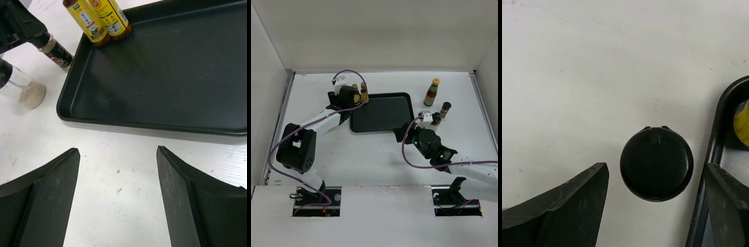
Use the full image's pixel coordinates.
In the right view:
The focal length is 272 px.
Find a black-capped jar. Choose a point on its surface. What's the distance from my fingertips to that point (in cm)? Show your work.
Where the fingertips would meet: pixel (655, 169), depth ≈ 14.9 cm
Black-capped jar: pixel (656, 164), depth ≈ 14.7 cm
Forward = object depth - fingertip depth = 14.7 - 14.9 = -0.2 cm
Right of the fingertips ≈ 0.0 cm
Down from the fingertips ≈ -0.3 cm
Straight-line distance = √(forward² + right² + down²) = √((-0.2)² + 0.0² + (-0.3)²) = 0.4 cm
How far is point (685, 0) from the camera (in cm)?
27.5
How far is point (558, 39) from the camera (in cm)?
27.4
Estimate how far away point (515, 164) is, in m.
0.26
